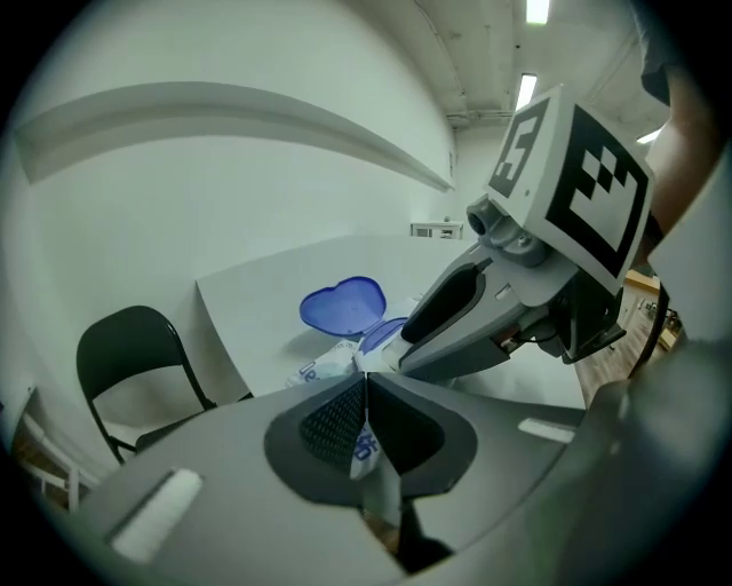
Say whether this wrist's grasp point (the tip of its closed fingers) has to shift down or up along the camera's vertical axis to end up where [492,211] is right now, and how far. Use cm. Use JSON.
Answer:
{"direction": "up", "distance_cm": 9.9}

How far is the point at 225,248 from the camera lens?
0.587 m

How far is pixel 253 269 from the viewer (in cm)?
54.7

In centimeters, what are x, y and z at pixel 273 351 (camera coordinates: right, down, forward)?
(-11.1, 8.0, 19.0)

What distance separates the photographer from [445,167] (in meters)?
2.321

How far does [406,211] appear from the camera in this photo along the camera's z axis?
180.0cm

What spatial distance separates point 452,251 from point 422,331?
556 millimetres

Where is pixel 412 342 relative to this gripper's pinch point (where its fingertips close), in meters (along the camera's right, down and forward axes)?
(0.033, -0.006, 0.029)

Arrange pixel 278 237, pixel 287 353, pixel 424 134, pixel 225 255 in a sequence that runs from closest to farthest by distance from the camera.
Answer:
1. pixel 287 353
2. pixel 225 255
3. pixel 278 237
4. pixel 424 134

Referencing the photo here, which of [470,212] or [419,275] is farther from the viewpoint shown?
[419,275]

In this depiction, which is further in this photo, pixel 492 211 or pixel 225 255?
pixel 225 255

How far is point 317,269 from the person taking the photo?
1.591 feet

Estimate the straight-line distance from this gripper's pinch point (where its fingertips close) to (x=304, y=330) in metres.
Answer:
0.152

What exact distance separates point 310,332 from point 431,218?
2.814 m

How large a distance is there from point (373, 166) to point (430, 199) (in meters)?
1.522

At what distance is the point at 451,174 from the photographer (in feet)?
8.796

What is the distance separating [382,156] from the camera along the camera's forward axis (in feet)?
4.119

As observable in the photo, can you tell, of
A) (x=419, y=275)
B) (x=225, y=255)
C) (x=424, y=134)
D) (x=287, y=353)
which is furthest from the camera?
(x=424, y=134)

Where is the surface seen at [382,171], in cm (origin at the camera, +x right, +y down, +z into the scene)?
(15.5, -99.7, 130.4)

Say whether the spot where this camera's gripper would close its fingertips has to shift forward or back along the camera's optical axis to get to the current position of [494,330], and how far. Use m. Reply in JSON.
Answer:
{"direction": "back", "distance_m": 0.039}

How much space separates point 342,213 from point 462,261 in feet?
3.547

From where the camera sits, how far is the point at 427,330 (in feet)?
0.451

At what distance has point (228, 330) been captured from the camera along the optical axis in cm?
22.8

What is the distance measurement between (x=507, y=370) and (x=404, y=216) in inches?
73.88

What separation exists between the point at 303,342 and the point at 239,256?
2.187 feet

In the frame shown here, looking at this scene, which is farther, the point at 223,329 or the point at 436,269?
the point at 436,269

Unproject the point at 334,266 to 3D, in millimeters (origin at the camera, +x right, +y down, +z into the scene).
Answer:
(-88, -63, 500)
